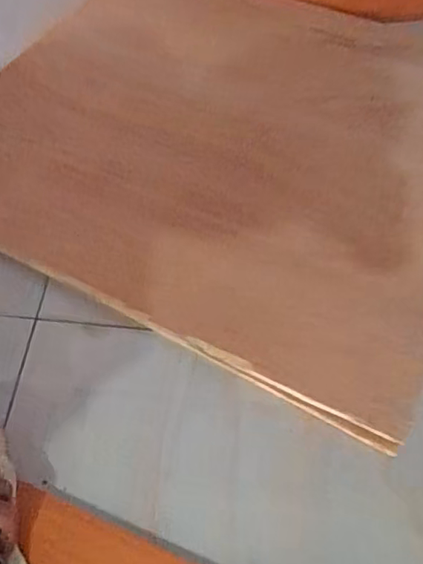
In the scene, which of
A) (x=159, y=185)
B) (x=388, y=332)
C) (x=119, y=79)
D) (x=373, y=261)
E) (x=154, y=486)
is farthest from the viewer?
(x=119, y=79)

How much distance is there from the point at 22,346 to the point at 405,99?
1.859 ft

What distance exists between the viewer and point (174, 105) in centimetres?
75.1

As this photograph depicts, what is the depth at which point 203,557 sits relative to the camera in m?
0.46

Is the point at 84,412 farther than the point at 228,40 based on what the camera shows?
No

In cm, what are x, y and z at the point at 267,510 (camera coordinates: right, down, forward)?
(4.7, 19.7, 48.9)

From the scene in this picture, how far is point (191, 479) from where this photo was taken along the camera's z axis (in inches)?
19.88

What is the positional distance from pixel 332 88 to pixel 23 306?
495 millimetres

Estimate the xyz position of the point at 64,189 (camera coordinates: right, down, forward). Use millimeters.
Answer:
(-174, -108, 669)

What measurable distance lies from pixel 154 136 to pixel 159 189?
87 mm

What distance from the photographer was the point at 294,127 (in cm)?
74.8

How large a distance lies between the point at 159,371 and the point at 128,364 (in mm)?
34

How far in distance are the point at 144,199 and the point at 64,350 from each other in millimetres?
202

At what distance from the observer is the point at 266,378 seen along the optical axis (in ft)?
1.75

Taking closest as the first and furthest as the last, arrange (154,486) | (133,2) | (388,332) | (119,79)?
(154,486)
(388,332)
(119,79)
(133,2)

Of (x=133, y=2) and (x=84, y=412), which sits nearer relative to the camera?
(x=84, y=412)

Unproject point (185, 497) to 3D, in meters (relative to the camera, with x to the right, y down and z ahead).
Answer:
(-0.024, 0.192, 0.498)

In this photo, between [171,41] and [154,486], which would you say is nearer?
[154,486]

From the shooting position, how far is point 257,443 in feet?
1.70

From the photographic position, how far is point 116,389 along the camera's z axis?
1.816ft

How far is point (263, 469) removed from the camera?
50.6 centimetres

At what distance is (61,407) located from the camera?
0.55m

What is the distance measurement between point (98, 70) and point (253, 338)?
44.4cm
